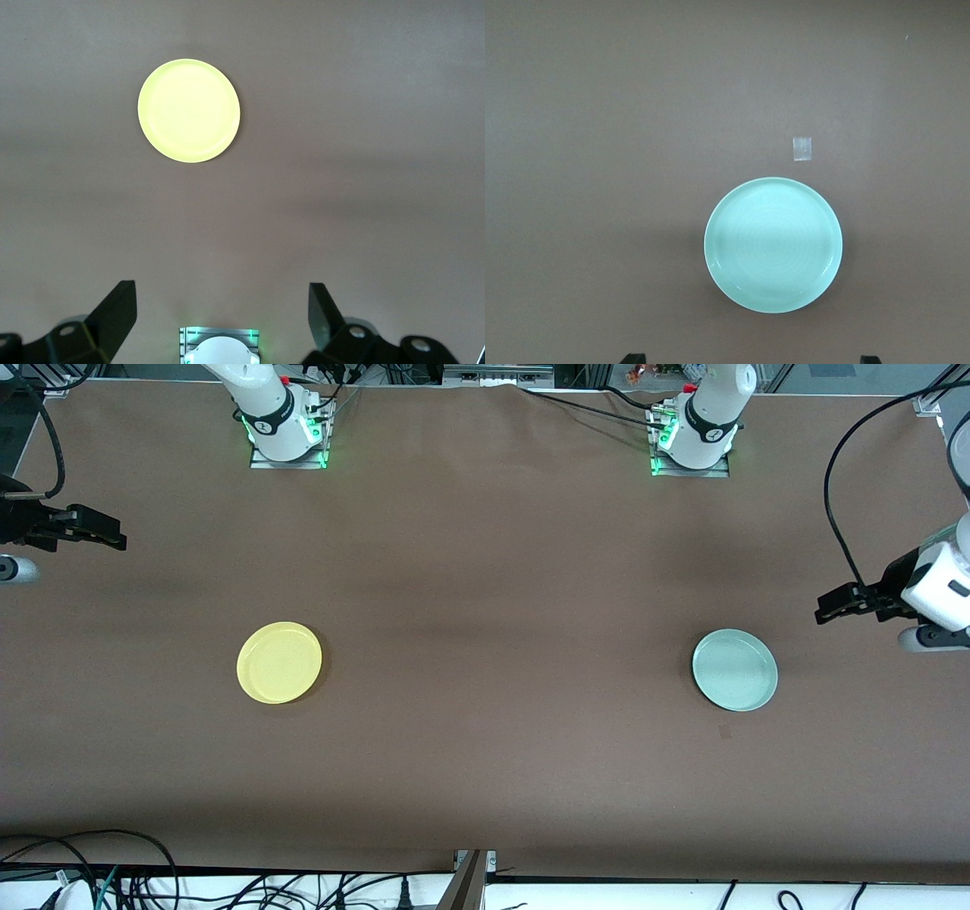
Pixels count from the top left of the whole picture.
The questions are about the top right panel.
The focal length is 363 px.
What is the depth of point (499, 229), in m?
0.49
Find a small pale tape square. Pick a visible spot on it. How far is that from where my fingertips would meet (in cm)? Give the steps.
Where the fingertips would meet: pixel (753, 363), depth ≈ 16.4 cm
Small pale tape square: pixel (803, 147), depth ≈ 48.1 cm
Forward = object depth - fingertip depth = 48.1 - 16.4 = 31.7 cm
Right of the fingertips ≈ 4.4 cm
Down from the fingertips ≈ -16.7 cm
Distance = √(forward² + right² + down²) = √(31.7² + 4.4² + (-16.7)²) = 36.1 cm
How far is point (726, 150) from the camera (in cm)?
48.1
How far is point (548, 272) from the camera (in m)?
0.50
